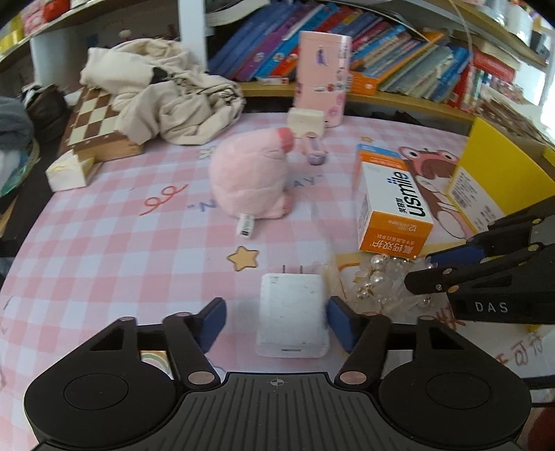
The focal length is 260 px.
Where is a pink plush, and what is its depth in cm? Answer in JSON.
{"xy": [252, 177], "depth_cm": 20.1}
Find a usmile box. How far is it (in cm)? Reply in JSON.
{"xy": [392, 205], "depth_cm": 18.3}
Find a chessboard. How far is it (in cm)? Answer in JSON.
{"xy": [95, 121], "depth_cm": 29.9}
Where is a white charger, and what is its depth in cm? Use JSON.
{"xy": [292, 314], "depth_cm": 13.5}
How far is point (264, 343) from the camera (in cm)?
12.6
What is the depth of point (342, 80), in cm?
35.1
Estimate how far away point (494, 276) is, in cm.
9.6
